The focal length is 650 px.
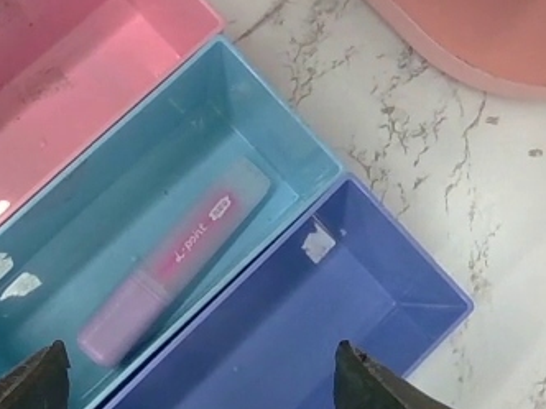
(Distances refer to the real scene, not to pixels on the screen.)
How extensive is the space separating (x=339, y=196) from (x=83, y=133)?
129 millimetres

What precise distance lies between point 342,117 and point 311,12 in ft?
0.19

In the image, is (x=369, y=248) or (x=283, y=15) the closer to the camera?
(x=369, y=248)

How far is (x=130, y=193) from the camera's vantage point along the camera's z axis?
30.7cm

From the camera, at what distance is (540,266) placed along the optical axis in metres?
0.34

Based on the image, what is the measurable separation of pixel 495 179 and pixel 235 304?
0.15 metres

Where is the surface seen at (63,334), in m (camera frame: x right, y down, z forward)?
(-0.099, 0.061, 0.291)

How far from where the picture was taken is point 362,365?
125mm

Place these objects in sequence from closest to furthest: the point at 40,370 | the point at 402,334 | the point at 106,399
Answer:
the point at 40,370 < the point at 106,399 < the point at 402,334

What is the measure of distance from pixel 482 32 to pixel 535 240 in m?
0.11

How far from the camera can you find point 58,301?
29.4 centimetres

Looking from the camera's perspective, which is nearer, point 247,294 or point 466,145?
point 247,294

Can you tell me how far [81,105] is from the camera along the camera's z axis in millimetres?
314

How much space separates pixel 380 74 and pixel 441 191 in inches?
2.67

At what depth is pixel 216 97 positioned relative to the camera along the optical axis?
0.30 m

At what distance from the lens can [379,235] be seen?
27.4 centimetres

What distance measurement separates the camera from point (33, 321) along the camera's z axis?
0.954 feet

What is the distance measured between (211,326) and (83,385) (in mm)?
67

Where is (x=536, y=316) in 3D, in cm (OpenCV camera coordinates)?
(13.4, 5.8, 33.8)

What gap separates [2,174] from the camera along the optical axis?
0.986 ft

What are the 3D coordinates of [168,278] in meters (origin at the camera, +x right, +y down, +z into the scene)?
(-0.048, 0.034, 0.289)

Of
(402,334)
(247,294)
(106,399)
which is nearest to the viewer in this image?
(106,399)

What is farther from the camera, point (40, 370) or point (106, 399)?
point (106, 399)
